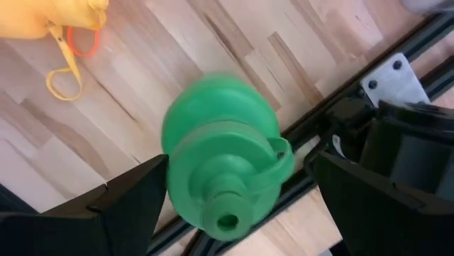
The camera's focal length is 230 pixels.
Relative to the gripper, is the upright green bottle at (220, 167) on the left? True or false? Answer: True
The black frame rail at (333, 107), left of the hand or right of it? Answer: right
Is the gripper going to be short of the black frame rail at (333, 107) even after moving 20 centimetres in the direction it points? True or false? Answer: False
